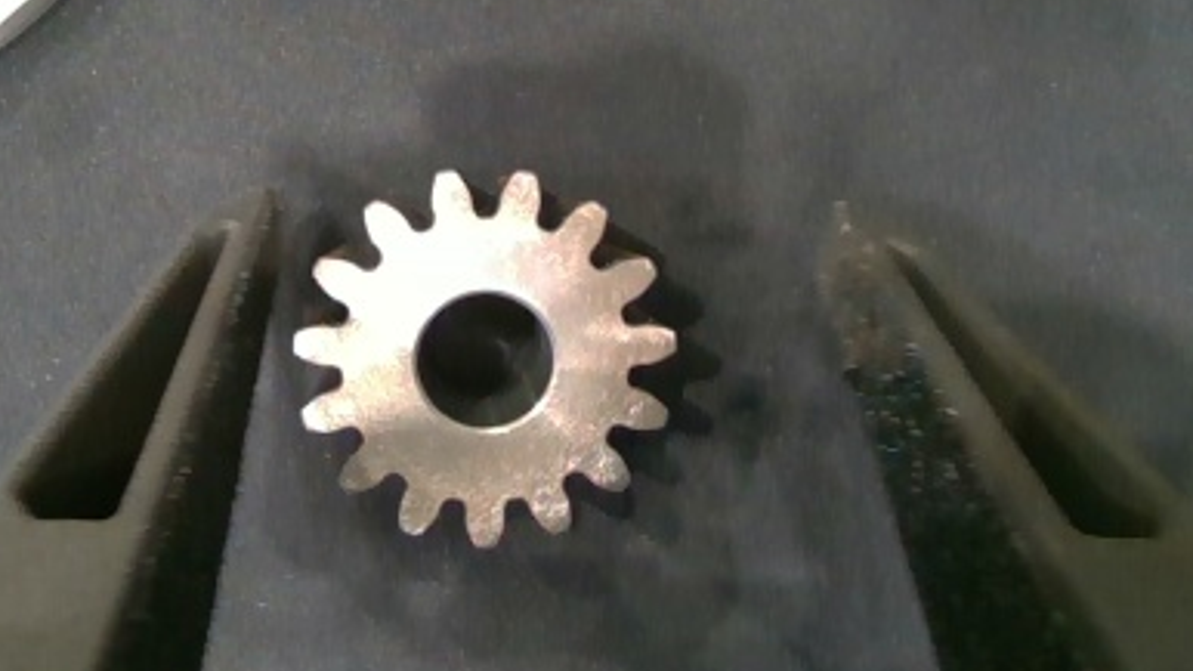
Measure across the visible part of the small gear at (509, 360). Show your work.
Actual size ≈ 3.9 cm
Opposite edges: (294, 352), (637, 365)
Apparent size = √((637 - 294)² + (365 - 352)²) = 343 px
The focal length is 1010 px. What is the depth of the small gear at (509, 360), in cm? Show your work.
Distance from the camera = focal length × actual size / apparent size = 1010 × 3.9 / 343 = 11.5 cm
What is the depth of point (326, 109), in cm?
13.4
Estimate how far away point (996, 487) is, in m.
0.08
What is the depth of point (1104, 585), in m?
0.07
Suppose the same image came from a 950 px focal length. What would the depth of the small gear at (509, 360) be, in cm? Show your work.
Distance from the camera = focal length × actual size / apparent size = 950 × 3.9 / 343 = 10.8 cm
